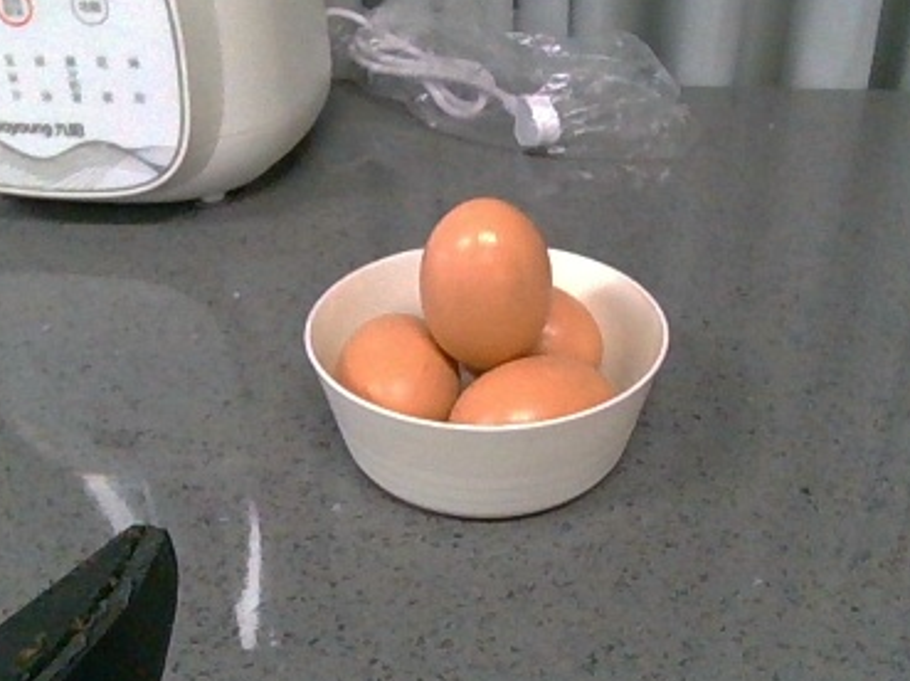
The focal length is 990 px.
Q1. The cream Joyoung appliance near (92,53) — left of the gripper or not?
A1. yep

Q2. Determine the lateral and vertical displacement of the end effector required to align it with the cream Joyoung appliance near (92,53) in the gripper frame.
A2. left by 186 millimeters, then down by 44 millimeters

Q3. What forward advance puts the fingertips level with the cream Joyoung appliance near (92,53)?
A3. 377 millimeters

